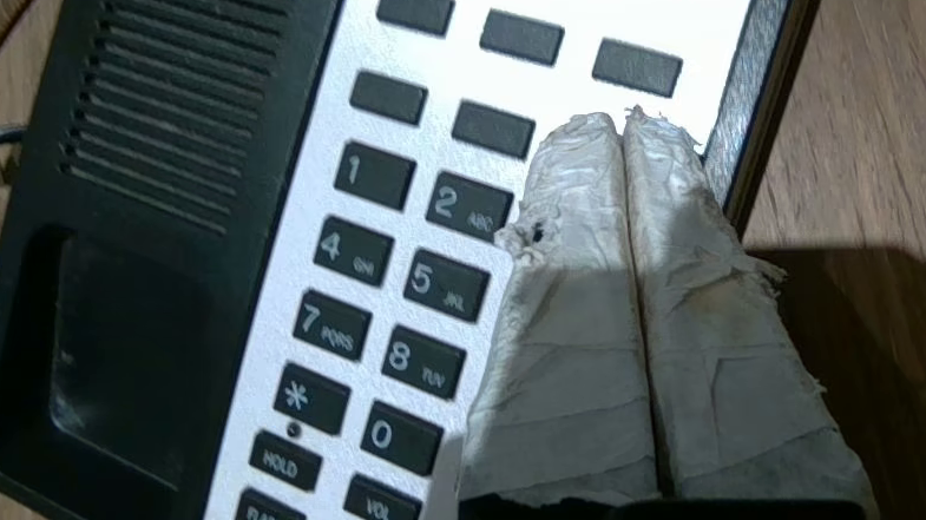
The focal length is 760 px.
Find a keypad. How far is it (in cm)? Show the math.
Position in the image: (447, 284)
Edge pixels: (408, 271), (482, 299)
Apparent span = √((482 - 408)² + (299 - 271)²) = 79 px
Actual span ≈ 1.4 cm
Distance = focal length × actual span / apparent span = 760 × 1.4 / 79 = 13.5 cm
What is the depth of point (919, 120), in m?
0.161
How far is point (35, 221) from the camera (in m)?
0.159
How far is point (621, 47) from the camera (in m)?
0.129
